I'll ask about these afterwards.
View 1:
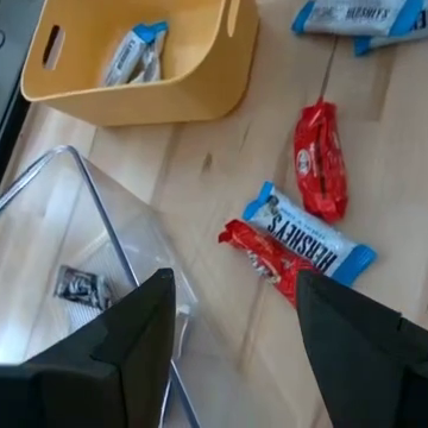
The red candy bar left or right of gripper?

Right.

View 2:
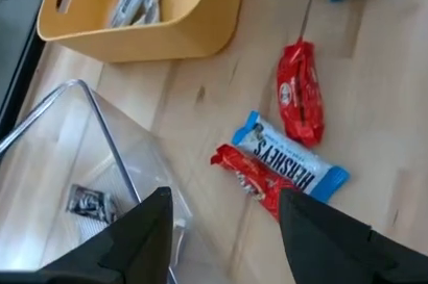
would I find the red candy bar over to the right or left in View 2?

Right.

